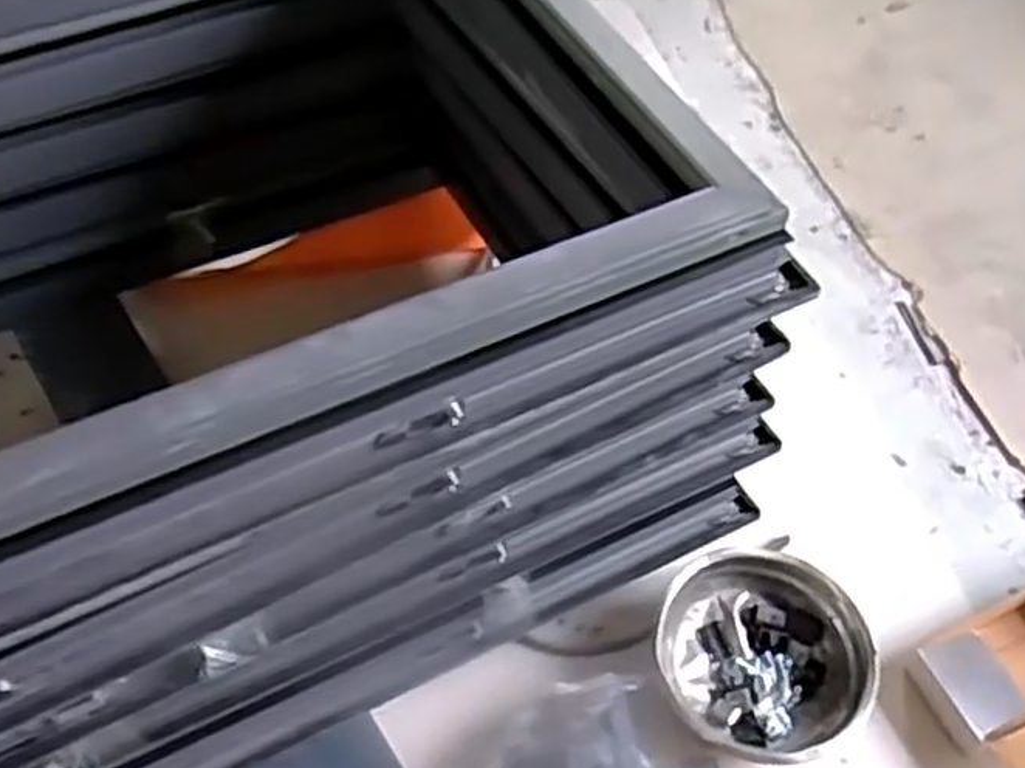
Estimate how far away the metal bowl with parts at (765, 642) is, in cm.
90.2
